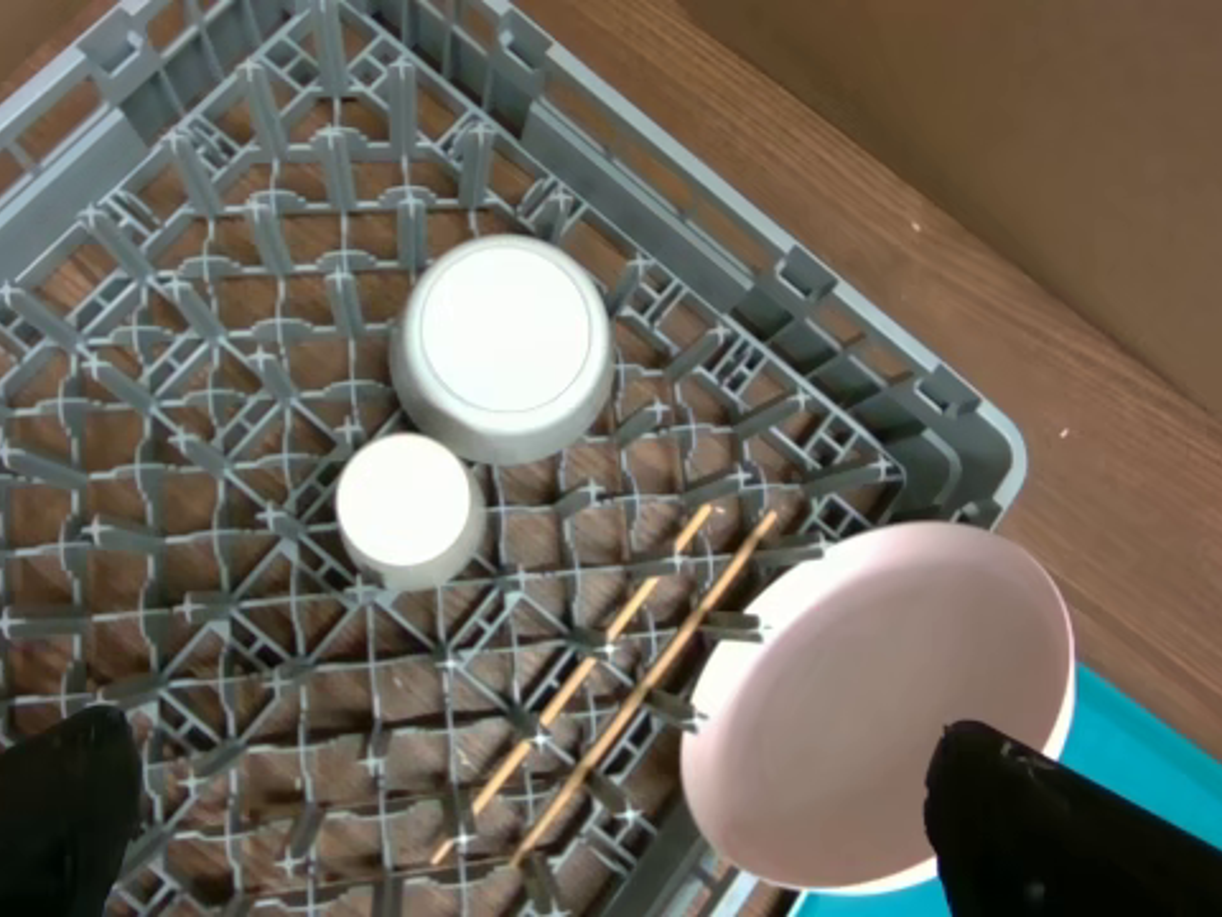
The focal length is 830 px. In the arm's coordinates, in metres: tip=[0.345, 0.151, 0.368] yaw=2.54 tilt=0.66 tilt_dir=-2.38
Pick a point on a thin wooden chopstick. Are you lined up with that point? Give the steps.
Thin wooden chopstick: at (701, 518)
Going straight down, the gripper lands at: (423, 646)
Gap right in the picture ≈ 0.154 m
Gap up in the picture ≈ 0.073 m
Picture right, in the arm's axes = (cos(yaw), sin(yaw)) = (cos(2.54), sin(2.54)) = (-0.824, 0.566)
Picture up, in the arm's axes = (-sin(yaw), cos(yaw)) = (-0.566, -0.824)
Move = gap right * picture right + gap up * picture up = 0.154 * (-0.824, 0.566) + 0.073 * (-0.566, -0.824) = (-0.168, 0.027) m
New position = tip + move = (0.345, 0.151) + (-0.168, 0.027) = (0.177, 0.178) m
Length of the move = sqrt((-0.168)^2 + 0.027^2) = 0.170 m
Lined up (within 0.02 m)? 0.170 >= 0.02, so no
